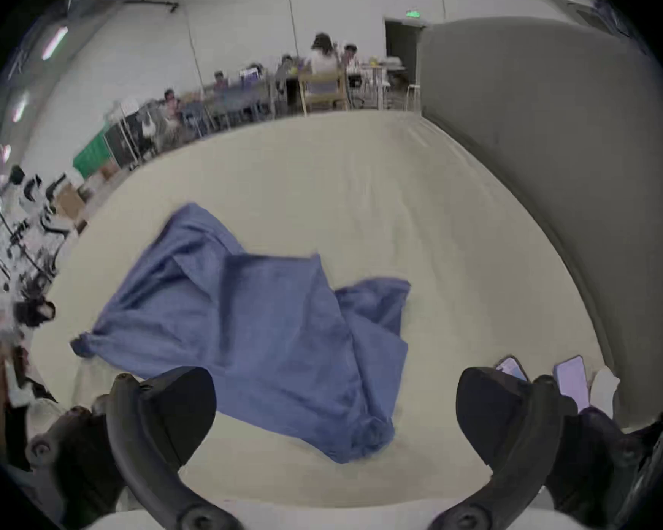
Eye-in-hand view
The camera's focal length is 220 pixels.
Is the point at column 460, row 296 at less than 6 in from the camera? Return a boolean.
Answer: False
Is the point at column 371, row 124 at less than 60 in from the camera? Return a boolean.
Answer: True
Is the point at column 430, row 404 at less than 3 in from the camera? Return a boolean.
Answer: False
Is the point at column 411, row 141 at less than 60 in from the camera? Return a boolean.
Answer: True
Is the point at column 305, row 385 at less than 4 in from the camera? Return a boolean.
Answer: False
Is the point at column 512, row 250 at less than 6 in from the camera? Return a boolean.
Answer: False
